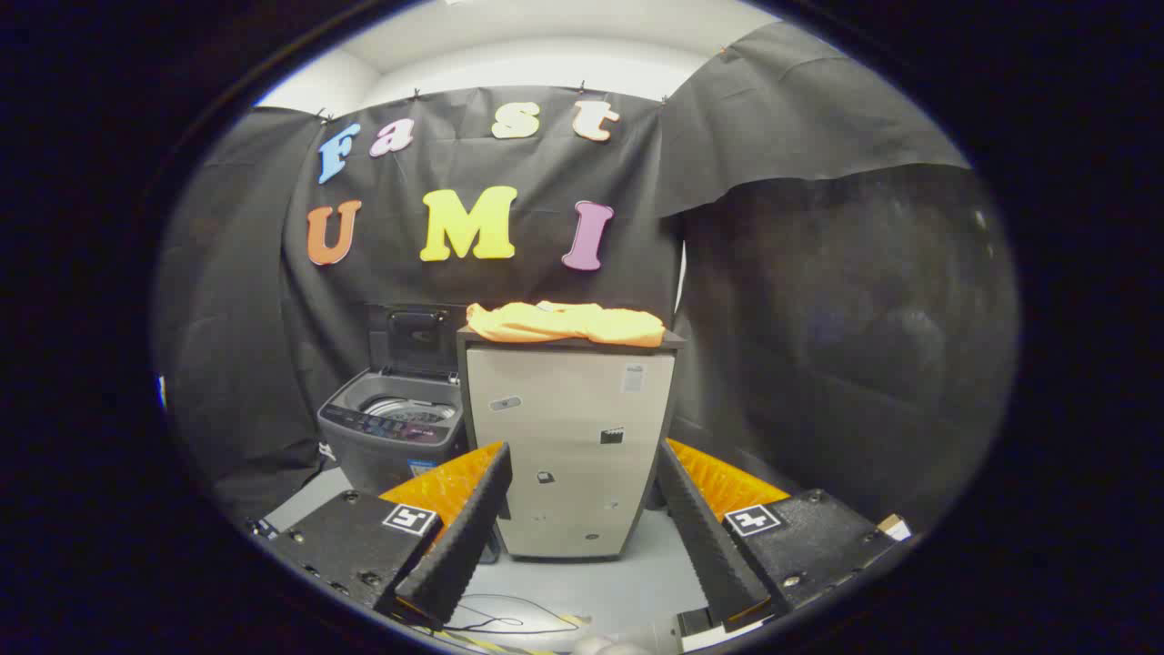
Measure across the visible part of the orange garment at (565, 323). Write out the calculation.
Physical size ≈ 34.3 cm
Endpoints: (467, 320), (665, 327)
Apparent size = √((665 − 467)² + (327 − 320)²) = 198 px
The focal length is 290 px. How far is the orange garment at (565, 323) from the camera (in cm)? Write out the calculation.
Depth = focal length × physical size / apparent size = 290 × 34.3 / 198 = 50.2 cm
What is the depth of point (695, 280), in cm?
96.5
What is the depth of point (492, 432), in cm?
48.6
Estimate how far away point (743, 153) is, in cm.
50.0
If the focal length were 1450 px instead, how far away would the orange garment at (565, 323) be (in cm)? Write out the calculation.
Depth = focal length × physical size / apparent size = 1450 × 34.3 / 198 = 251.2 cm
